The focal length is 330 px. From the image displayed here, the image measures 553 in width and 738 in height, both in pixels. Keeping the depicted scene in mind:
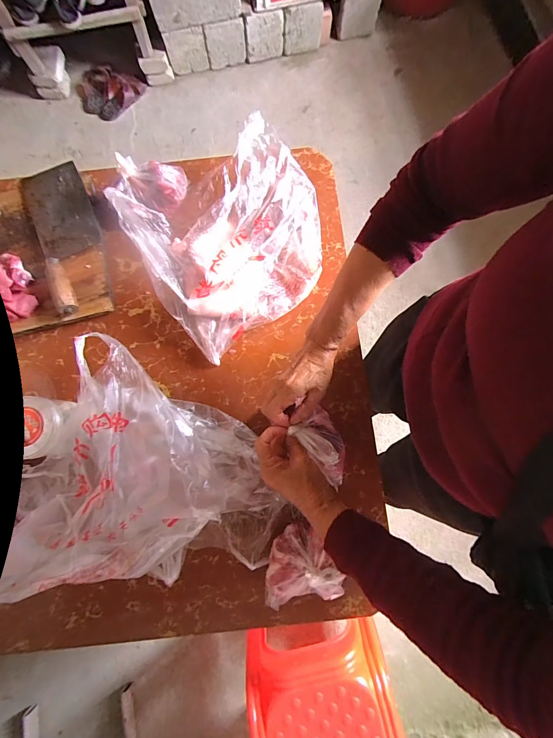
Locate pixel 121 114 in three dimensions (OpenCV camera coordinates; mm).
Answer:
(-642, -1051, 1352)

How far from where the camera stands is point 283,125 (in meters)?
1.33

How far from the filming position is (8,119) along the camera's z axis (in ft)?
4.35

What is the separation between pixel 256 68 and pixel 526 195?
5.419ft

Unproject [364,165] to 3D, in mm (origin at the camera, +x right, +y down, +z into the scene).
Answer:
(354, -821, 1323)

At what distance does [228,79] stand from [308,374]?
1568 millimetres

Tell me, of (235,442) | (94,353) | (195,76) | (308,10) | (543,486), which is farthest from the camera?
(195,76)

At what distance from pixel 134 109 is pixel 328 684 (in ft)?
6.37

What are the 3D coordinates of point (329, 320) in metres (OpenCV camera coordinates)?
(0.066, -0.060, 0.404)

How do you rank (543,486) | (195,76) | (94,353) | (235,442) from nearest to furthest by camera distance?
1. (543,486)
2. (235,442)
3. (94,353)
4. (195,76)

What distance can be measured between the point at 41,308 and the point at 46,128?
4.265ft

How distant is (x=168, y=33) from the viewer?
1243 mm

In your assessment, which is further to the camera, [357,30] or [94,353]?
[357,30]

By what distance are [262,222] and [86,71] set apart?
1.52 metres

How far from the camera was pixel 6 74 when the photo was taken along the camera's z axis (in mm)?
1393

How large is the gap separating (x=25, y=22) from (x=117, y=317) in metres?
1.43

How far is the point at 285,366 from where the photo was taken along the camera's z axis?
549mm

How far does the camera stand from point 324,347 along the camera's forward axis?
1.367ft

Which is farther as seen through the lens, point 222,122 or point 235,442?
point 222,122

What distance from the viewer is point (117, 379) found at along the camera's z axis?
1.509 ft

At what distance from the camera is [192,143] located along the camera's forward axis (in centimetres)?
134.9

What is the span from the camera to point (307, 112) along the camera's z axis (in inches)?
52.35

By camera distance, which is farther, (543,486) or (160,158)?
(160,158)
